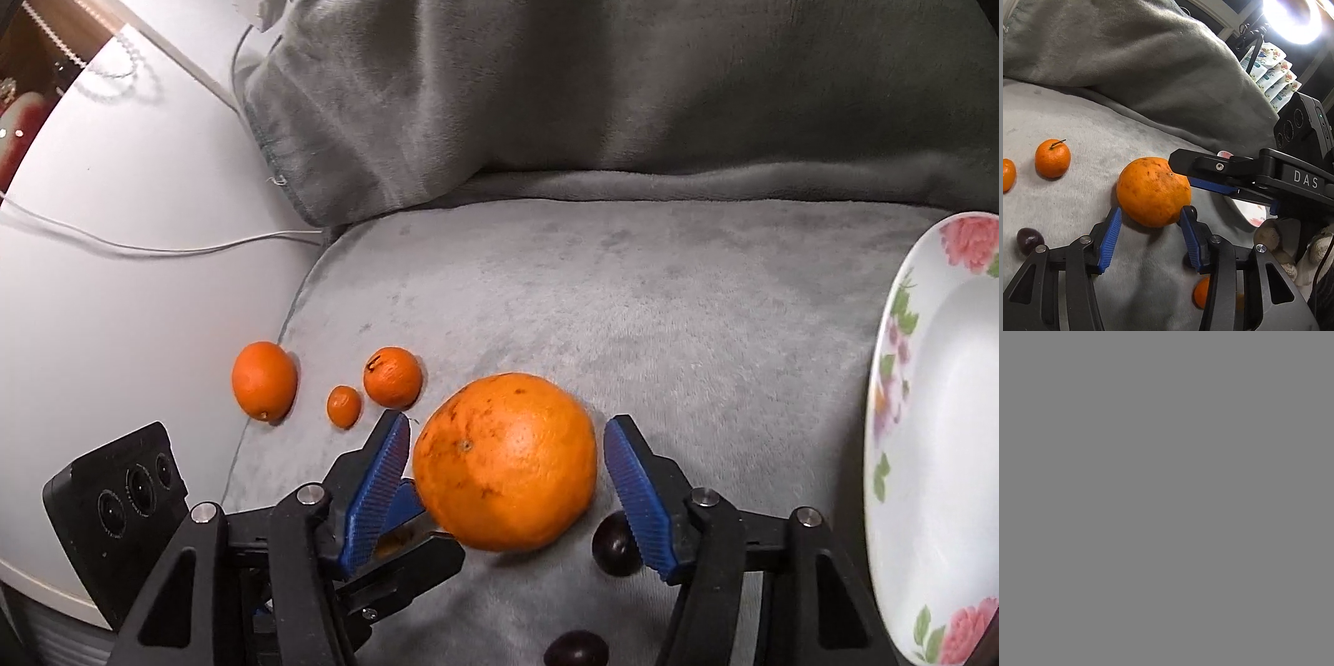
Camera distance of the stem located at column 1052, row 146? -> Approximately 10.8 cm.
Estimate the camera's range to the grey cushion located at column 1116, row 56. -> The depth is 17.0 cm.
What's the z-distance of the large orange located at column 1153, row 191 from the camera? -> The depth is 12.2 cm.
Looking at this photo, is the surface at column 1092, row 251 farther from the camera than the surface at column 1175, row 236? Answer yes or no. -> No.
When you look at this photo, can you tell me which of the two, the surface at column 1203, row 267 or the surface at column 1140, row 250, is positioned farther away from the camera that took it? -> The surface at column 1140, row 250, by depth.
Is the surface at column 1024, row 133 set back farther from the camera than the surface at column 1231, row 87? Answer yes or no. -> No.
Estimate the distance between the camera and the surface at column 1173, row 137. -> 29.9 cm from the camera.
